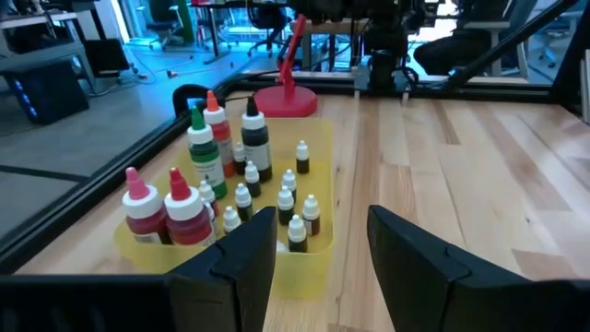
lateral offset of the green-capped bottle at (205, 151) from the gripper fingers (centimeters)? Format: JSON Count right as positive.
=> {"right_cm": -11.8}
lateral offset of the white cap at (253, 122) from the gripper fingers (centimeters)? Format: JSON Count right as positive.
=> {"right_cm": -6.5}
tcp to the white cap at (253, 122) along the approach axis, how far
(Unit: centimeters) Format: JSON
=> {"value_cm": 26.6}
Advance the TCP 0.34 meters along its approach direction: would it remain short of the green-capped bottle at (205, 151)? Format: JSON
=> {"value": false}
